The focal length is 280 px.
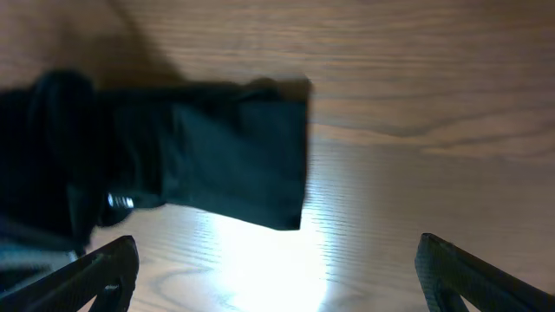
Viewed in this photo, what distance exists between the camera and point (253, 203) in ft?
1.020

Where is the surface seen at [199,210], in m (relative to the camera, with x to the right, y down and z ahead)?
(-0.092, 0.068, 0.342)

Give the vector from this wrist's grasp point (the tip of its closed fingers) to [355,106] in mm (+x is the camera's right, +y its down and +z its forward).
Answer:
(80, -83, 183)

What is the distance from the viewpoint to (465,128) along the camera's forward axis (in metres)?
0.266

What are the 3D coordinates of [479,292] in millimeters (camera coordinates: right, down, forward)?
(48, 32, 65)

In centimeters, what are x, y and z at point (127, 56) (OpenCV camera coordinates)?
(-16.2, -10.8, 30.7)

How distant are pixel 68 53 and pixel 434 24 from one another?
0.385m

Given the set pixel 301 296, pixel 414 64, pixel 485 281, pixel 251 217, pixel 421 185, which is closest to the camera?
pixel 485 281

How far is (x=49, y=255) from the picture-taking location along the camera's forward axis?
0.189m

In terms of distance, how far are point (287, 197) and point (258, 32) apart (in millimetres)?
172

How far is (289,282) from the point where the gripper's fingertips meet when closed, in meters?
0.280

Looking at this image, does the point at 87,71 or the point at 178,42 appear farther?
the point at 87,71

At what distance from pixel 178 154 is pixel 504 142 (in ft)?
1.062

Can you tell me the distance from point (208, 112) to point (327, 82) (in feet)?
0.409

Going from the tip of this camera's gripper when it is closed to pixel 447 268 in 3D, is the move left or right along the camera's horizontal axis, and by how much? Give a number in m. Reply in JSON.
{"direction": "right", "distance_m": 0.047}

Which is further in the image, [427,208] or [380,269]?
[380,269]

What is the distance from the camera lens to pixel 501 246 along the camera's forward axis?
28.8cm

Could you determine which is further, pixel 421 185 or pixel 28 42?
pixel 28 42

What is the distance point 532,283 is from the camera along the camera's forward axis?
0.292 meters

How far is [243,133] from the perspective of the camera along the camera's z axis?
29.2 cm

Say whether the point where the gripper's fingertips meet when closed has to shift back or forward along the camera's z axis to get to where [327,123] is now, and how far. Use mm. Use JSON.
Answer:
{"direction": "forward", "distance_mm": 193}

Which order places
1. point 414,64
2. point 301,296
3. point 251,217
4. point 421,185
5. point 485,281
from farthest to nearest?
1. point 301,296
2. point 251,217
3. point 421,185
4. point 414,64
5. point 485,281

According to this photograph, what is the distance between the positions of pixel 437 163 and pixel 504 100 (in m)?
0.078

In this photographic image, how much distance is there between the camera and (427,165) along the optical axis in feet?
0.921

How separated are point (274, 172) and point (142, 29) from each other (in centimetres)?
20.6

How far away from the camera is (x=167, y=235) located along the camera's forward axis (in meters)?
0.360

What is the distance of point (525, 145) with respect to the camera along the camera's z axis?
0.260 m
